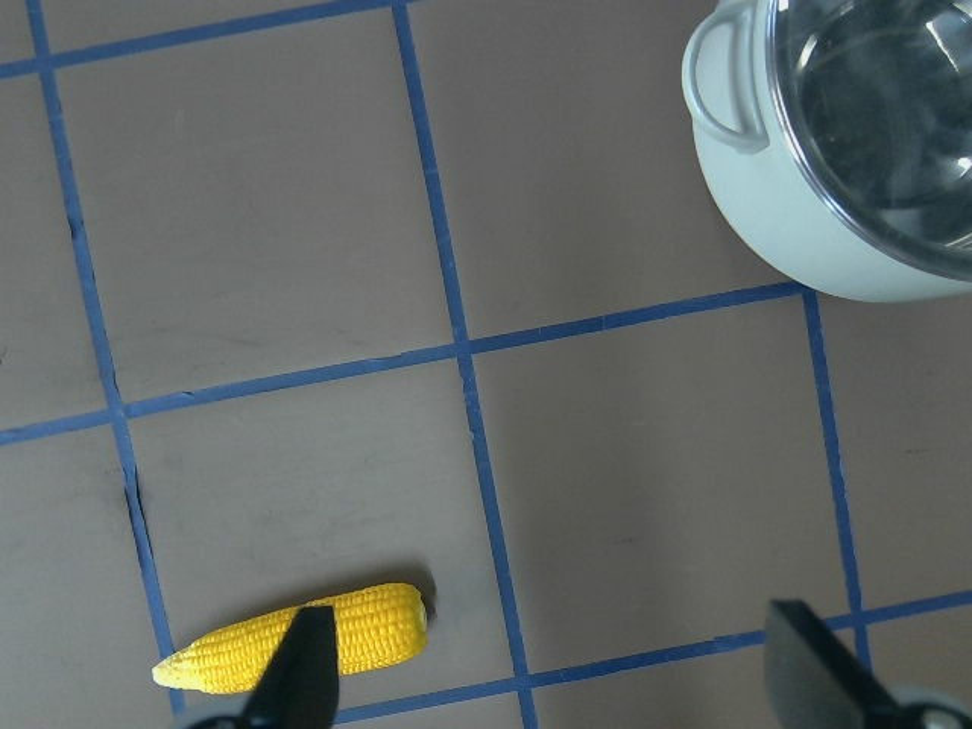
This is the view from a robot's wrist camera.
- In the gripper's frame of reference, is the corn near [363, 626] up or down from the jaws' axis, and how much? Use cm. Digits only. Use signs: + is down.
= 13.5
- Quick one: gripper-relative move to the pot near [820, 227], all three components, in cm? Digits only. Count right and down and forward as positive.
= [15.8, -10.8, 21.3]
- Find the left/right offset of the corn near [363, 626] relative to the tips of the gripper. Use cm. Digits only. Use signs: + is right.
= -9.2
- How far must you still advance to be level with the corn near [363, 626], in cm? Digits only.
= 26.9
